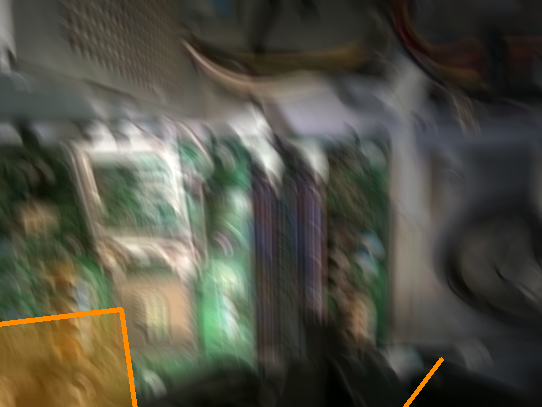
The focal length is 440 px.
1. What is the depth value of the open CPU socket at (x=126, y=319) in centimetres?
Its depth is about 22.3 centimeters.
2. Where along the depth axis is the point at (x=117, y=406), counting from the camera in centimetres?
Approximately 9.4 centimeters.
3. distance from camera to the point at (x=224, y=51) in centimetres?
The depth is 19.8 centimeters.
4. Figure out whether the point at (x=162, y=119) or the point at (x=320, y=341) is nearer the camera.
Going with the point at (x=320, y=341).
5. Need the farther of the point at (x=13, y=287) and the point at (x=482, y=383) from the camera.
It's the point at (x=13, y=287).
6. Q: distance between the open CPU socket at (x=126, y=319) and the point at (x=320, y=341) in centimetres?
I get 12.3 centimeters.
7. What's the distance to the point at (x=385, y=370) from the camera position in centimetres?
It's roughly 11.6 centimeters from the lens.
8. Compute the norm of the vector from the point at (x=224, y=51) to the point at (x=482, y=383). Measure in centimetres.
About 16.4 centimeters apart.
